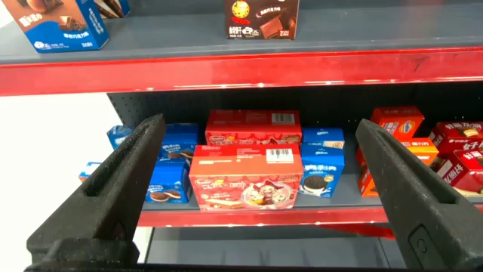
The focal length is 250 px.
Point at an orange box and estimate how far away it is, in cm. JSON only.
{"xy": [419, 146], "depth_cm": 48.8}
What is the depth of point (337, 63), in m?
0.299
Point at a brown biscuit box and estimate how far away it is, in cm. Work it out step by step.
Pixel: (259, 19)
Edges: (226, 19), (296, 19)
Apparent size = 296 − 226 = 70 px
Real size ≈ 8.5 cm
Distance = focal length × real size ÷ apparent size = 250 × 8.5 ÷ 70 = 30.4 cm
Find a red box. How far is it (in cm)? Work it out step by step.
Pixel: (245, 177)
Edges: (190, 178), (301, 176)
Apparent size = √((301 − 190)² + (178 − 176)²) = 111 px
Real size ≈ 21.9 cm
Distance = focal length × real size ÷ apparent size = 250 × 21.9 ÷ 111 = 49.3 cm
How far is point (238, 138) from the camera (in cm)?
57.7
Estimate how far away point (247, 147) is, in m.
0.531
